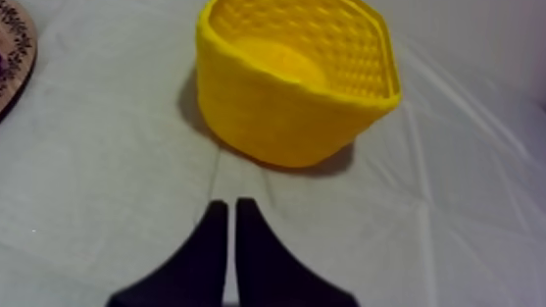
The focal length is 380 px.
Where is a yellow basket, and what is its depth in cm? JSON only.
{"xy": [299, 85], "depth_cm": 26.2}
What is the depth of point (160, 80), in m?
0.376
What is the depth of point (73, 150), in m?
0.293
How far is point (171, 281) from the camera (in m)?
0.074
